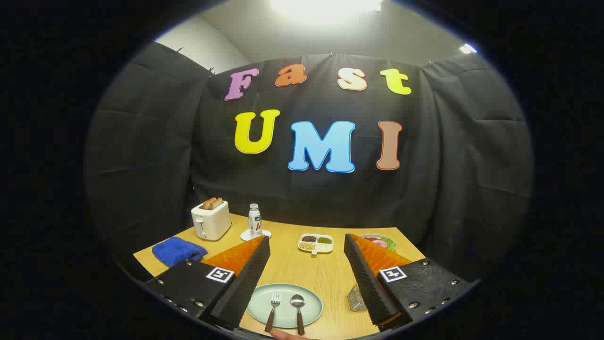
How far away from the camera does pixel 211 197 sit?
1036mm

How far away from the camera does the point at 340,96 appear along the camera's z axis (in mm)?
825

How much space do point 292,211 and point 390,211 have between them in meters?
0.603

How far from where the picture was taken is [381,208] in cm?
82.1

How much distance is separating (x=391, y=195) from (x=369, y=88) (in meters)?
0.796

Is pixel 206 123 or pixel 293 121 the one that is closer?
pixel 293 121

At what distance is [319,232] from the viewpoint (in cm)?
79.7

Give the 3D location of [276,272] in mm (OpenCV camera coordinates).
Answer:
(-103, 391, 440)

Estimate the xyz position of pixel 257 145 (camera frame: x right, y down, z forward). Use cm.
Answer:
(-30.4, -22.6, 93.2)

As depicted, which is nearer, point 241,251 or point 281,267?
point 241,251

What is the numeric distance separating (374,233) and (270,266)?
0.608 metres

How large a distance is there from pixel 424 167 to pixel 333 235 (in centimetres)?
72.8

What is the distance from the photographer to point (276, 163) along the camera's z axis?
91.5cm

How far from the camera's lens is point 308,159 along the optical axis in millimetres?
880

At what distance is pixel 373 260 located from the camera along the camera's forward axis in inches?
3.47

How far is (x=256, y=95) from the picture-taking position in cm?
92.0

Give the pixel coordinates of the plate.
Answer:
(311, 302)

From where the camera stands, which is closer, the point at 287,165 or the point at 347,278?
the point at 347,278
